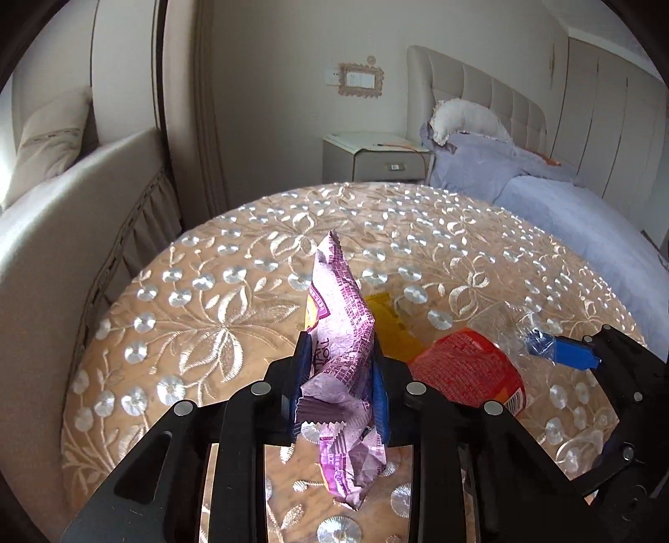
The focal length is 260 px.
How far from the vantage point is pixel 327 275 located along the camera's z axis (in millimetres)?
123

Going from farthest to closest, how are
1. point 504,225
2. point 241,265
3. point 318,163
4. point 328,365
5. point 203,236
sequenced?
point 318,163 → point 504,225 → point 203,236 → point 241,265 → point 328,365

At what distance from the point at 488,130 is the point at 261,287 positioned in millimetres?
1682

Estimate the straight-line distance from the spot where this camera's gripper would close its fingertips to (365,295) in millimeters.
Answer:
107

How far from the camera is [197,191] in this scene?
72.0 centimetres

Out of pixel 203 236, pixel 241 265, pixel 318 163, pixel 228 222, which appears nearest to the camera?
pixel 241 265

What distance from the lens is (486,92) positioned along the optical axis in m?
1.245

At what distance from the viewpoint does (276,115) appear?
107.3 centimetres

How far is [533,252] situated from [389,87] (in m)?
1.354

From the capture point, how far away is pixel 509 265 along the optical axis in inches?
11.31

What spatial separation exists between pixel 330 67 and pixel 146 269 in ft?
4.348

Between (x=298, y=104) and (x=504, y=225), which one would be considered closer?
(x=504, y=225)

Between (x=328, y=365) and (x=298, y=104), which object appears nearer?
(x=328, y=365)

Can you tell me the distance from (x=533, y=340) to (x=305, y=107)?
1.368m

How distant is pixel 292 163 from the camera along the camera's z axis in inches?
50.47

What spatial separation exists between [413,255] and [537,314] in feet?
0.538

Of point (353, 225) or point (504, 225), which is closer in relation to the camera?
point (353, 225)

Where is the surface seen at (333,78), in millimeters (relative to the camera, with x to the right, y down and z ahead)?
(-18, -1041, 1036)

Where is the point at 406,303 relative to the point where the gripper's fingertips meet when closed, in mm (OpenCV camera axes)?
(64, -12, 98)

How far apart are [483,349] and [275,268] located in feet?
0.654

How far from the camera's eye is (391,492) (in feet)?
0.367

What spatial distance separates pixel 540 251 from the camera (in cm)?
32.4

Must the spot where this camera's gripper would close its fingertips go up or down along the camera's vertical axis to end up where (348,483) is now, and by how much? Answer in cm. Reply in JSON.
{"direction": "down", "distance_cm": 6.5}

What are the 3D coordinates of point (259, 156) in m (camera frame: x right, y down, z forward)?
(-0.397, -0.635, 1.178)

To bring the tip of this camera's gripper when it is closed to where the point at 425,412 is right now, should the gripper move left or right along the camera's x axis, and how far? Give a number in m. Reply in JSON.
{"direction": "right", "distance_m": 0.026}

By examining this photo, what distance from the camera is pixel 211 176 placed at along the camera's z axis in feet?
2.627

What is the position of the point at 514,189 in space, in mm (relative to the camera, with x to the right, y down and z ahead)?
(729, -370, 830)
